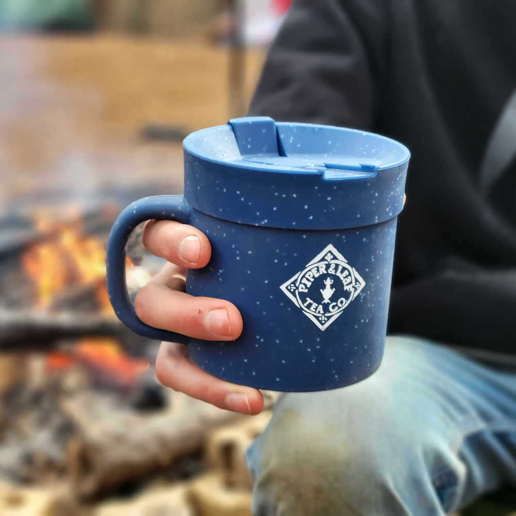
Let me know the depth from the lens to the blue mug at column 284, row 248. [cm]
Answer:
38.3 centimetres.
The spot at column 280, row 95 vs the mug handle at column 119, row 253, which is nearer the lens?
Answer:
The mug handle at column 119, row 253.
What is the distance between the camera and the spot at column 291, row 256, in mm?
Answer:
383 millimetres.
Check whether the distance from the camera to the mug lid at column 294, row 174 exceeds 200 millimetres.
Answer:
Yes.
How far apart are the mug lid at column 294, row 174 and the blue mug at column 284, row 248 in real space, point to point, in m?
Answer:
0.030 metres.
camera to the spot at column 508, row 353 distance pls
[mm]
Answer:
589 millimetres.
